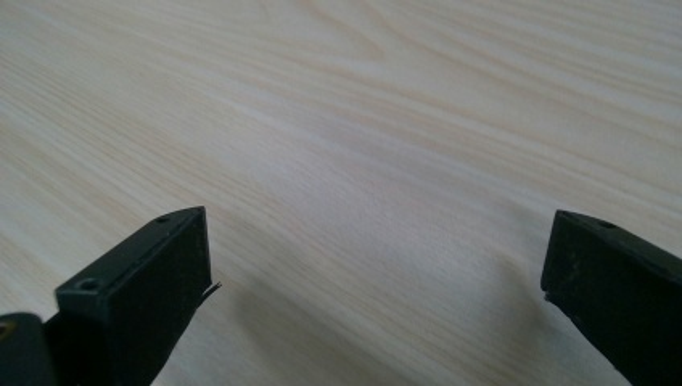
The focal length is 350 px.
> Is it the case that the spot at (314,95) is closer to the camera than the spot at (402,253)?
no
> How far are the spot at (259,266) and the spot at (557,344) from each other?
approximately 8.8 cm
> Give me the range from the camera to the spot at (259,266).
approximately 10.9 cm
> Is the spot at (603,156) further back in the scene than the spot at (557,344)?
yes
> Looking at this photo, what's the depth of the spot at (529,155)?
approximately 12.1 cm
